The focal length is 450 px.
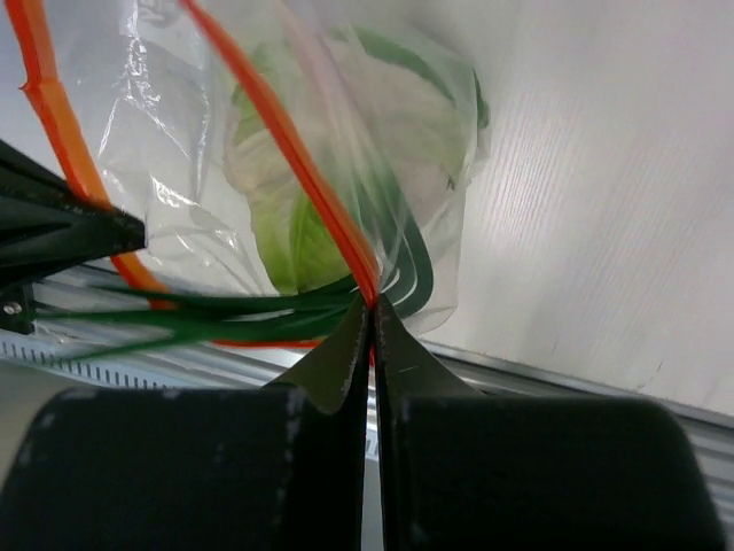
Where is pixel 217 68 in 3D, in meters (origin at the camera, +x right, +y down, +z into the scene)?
(-0.117, -0.133, 0.344)

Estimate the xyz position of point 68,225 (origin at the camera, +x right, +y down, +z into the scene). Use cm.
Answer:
(-14.8, -0.9, 21.7)

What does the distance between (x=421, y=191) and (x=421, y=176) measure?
0.01 m

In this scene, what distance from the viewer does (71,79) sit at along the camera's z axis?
0.37 metres

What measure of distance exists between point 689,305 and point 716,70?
18.2 centimetres

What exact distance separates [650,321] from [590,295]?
0.06 meters

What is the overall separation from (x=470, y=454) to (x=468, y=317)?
38.1 centimetres

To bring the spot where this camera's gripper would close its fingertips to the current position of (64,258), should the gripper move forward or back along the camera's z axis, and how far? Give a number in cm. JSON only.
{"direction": "forward", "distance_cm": 7.8}

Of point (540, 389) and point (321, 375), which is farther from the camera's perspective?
point (540, 389)

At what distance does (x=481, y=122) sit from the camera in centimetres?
34.0

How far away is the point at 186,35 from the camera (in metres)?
0.34

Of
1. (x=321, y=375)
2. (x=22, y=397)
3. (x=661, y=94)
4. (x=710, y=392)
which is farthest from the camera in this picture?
(x=22, y=397)

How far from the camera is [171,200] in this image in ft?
1.29

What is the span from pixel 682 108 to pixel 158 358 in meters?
0.52

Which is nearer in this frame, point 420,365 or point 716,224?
point 420,365

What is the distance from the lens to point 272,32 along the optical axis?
0.32 m

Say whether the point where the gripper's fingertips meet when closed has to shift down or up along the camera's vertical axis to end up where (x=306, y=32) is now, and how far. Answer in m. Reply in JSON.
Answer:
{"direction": "up", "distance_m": 0.165}

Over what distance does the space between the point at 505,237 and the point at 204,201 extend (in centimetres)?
25.6

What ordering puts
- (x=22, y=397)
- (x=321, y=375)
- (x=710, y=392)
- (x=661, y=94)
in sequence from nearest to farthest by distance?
(x=321, y=375) < (x=661, y=94) < (x=710, y=392) < (x=22, y=397)

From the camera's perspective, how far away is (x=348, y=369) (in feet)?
0.30

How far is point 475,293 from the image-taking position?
15.43 inches

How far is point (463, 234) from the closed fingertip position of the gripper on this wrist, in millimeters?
239

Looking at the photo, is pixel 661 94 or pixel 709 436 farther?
pixel 709 436

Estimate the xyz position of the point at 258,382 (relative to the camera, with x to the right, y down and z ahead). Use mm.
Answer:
(-117, 140, 455)

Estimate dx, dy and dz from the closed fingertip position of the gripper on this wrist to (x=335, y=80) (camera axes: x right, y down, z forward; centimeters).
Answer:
(-2.5, -13.5, 17.8)

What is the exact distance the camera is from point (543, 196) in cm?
35.3

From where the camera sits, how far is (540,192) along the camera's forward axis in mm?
352
